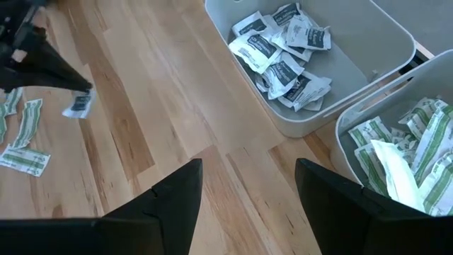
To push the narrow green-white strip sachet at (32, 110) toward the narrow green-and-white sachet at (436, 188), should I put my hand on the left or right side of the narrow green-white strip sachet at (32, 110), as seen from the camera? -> left
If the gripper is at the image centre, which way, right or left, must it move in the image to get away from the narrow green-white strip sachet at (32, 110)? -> right
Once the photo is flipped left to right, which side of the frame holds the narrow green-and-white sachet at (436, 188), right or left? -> left
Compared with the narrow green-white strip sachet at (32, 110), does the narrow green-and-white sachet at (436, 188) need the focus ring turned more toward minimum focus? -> yes
